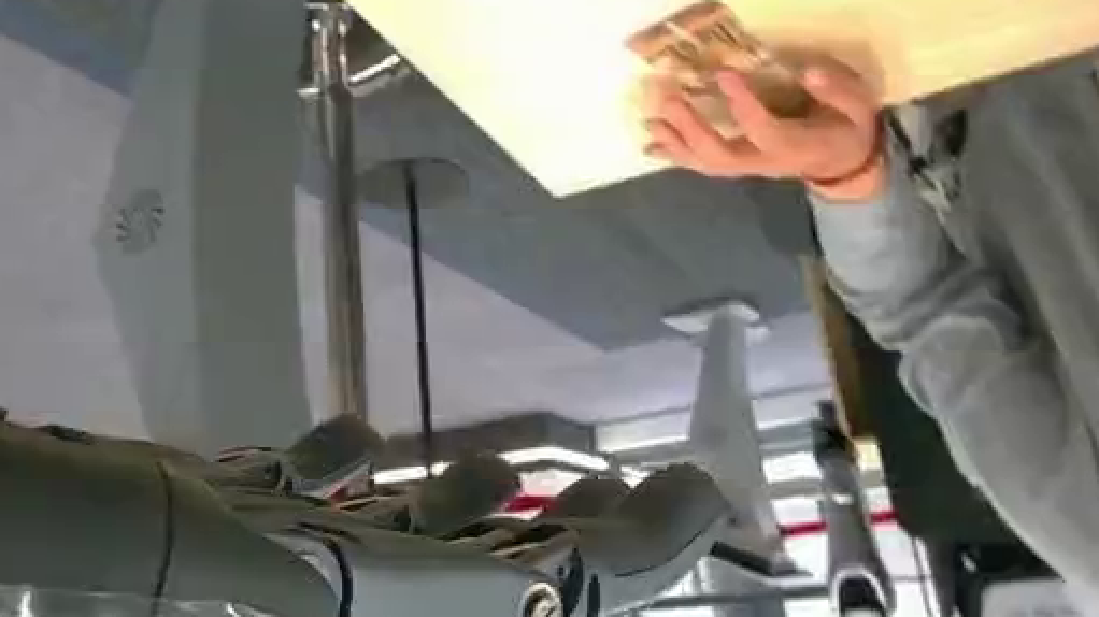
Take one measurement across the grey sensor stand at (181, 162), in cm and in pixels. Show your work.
True span ≈ 25.5 cm
Edges: (116, 164), (301, 161)
Apparent span = √((301 - 116)² + (164 - 161)²) = 185 px
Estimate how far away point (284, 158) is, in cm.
134.5
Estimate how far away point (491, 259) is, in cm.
294.3
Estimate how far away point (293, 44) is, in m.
1.406
